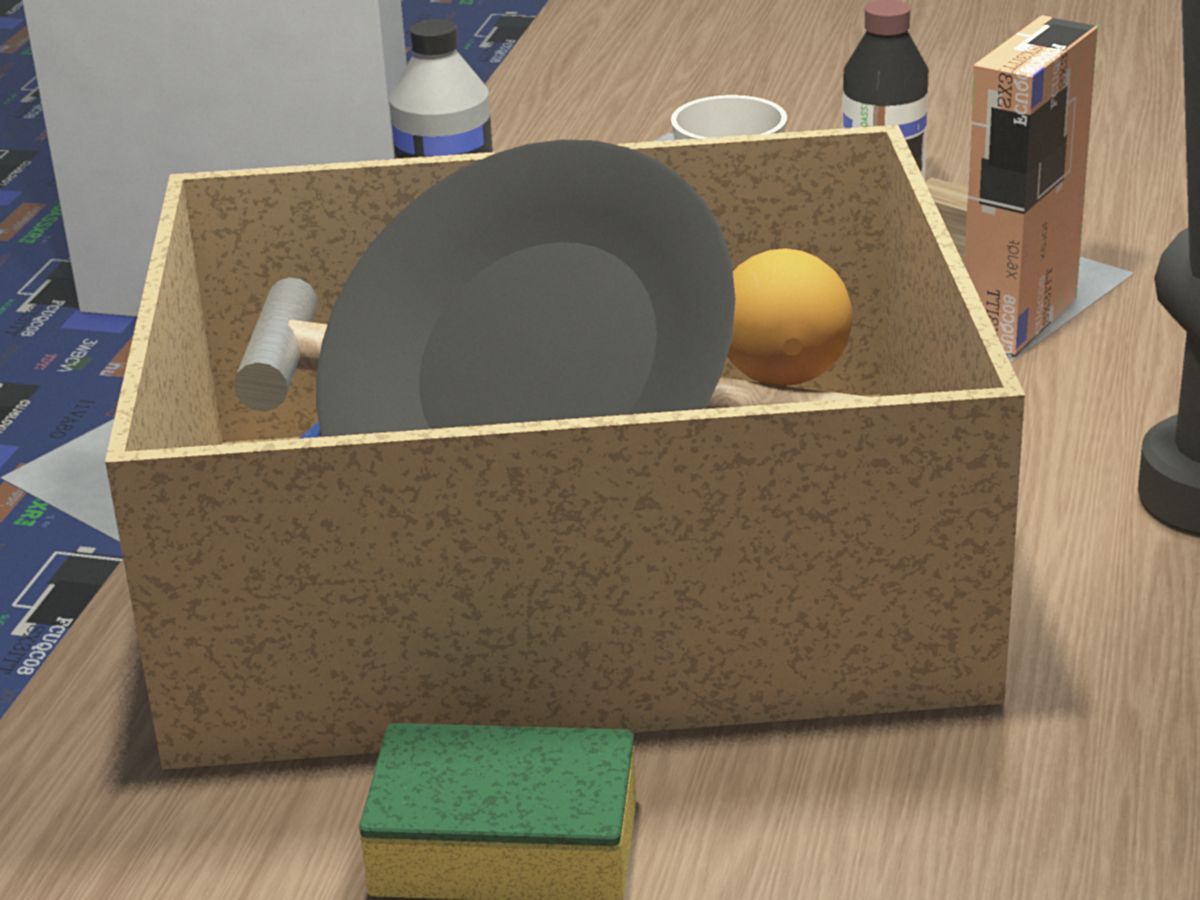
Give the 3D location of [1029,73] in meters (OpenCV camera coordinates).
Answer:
(0.242, -0.212, 1.254)

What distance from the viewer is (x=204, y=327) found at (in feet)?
4.108

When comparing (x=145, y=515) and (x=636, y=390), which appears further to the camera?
(x=636, y=390)

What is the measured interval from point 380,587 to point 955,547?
261 millimetres

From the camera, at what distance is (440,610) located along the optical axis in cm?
101.1

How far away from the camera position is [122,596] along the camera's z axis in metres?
1.172

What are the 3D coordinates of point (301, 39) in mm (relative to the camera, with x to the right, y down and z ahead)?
(-335, -461, 2499)

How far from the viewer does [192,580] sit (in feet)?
3.257

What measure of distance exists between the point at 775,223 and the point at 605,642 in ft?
1.059

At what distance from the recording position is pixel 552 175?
1.131m

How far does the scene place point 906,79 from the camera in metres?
1.462

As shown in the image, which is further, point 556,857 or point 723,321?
point 723,321

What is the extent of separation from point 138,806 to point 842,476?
357mm

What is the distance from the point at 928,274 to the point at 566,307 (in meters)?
0.186

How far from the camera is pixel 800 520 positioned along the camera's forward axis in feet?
3.278

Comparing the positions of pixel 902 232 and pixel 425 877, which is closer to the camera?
pixel 425 877

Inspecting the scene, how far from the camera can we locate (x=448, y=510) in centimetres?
98.3
